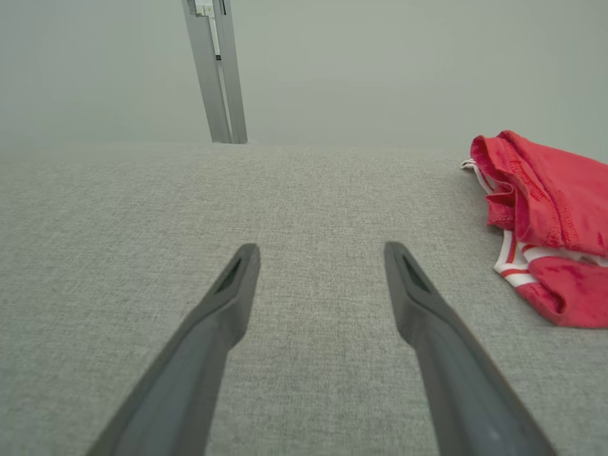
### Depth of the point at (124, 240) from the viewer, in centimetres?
20.0 cm

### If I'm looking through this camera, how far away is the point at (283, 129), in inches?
24.9 in

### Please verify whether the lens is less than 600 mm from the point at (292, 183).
Yes

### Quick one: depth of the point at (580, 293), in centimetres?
15.3 cm

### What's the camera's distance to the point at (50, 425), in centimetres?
11.8 cm

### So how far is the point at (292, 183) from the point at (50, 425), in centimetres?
20.3 cm

